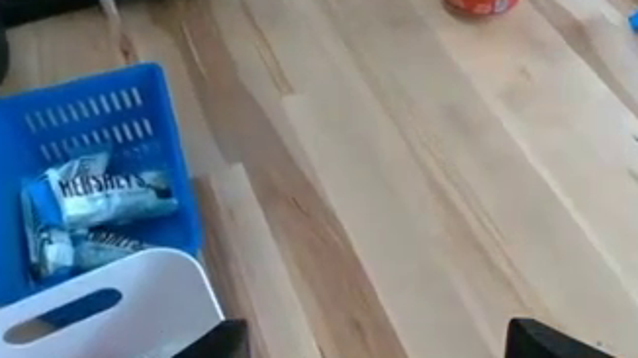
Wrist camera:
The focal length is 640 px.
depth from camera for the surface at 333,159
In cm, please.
Its depth is about 43.7 cm.
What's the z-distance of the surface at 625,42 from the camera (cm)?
I'd say 49.2 cm.
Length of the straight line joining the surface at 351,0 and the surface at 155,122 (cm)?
About 20.9 cm, straight-line.
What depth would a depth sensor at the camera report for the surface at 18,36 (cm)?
The surface at 18,36 sits about 54.0 cm away.
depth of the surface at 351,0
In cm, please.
54.3 cm, roughly.
